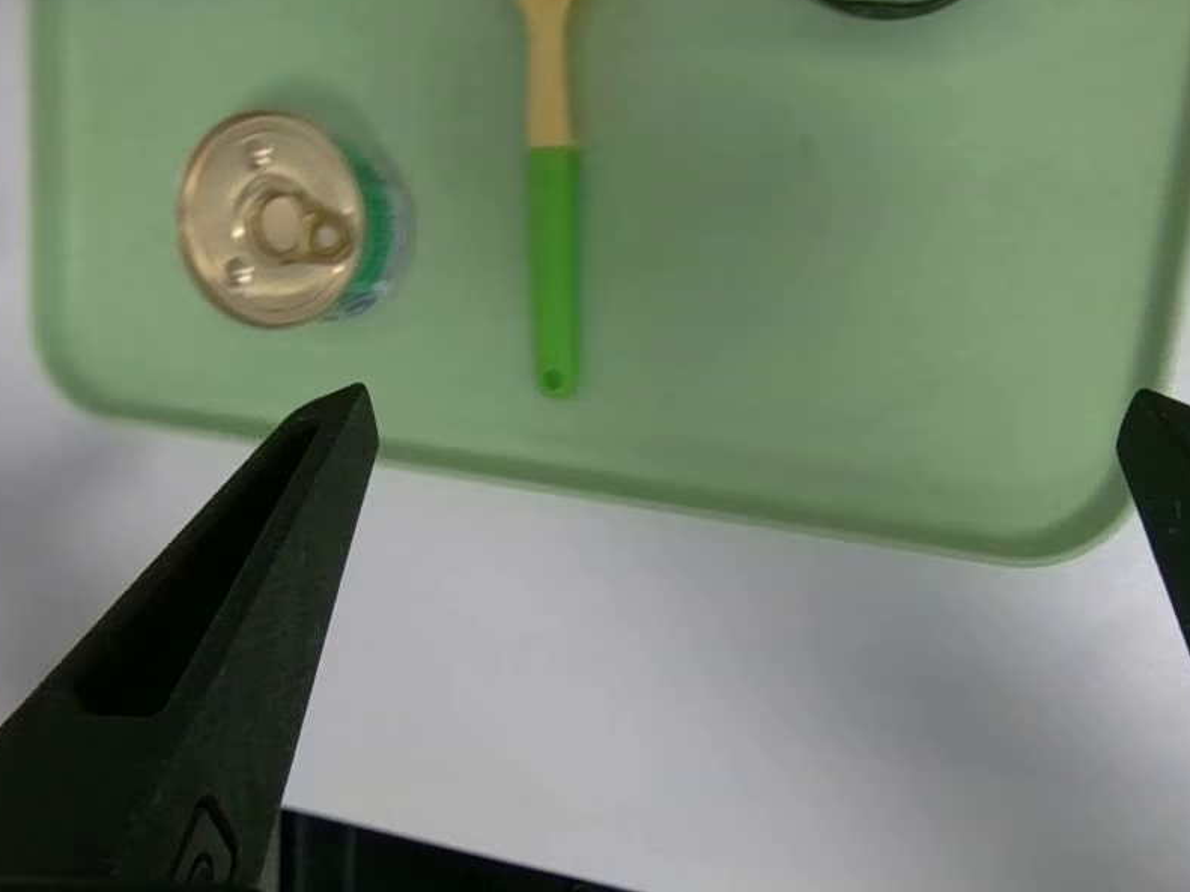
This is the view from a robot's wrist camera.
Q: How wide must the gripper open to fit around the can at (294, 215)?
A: Somewhere near 7.2 centimeters.
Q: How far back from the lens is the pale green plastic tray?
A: Around 28.6 centimeters.
